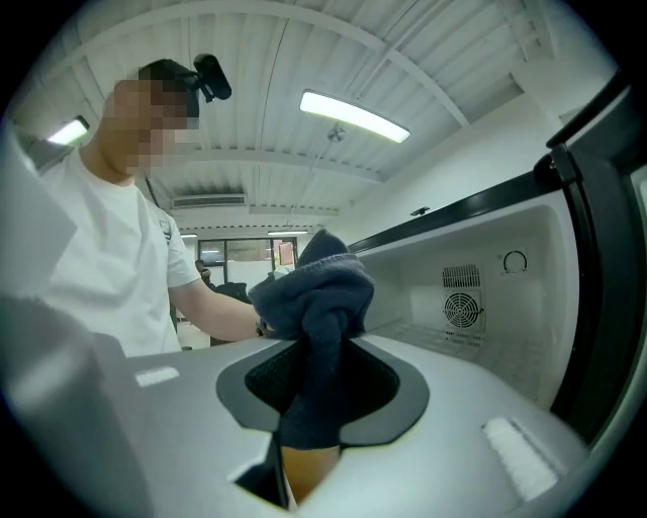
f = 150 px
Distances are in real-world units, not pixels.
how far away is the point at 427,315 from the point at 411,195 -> ~95.6 in.
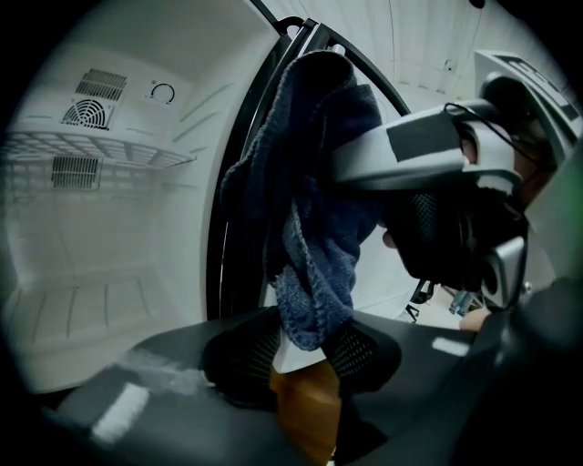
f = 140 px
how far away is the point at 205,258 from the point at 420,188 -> ~7.0 in.
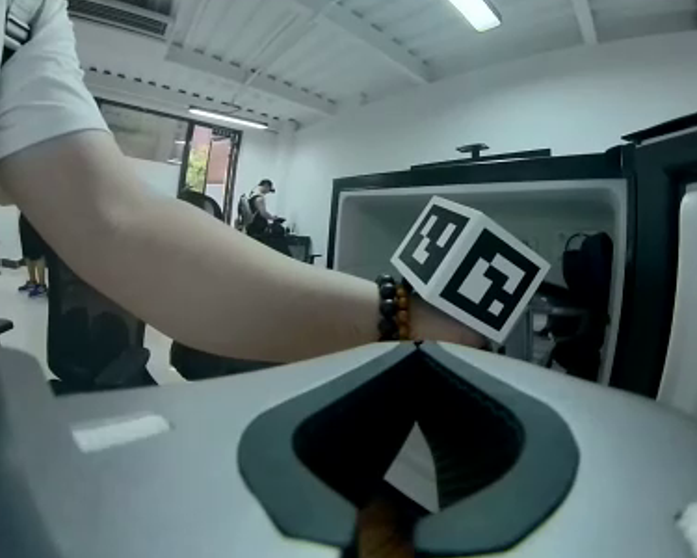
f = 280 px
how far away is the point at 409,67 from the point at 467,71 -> ~23.9 in.
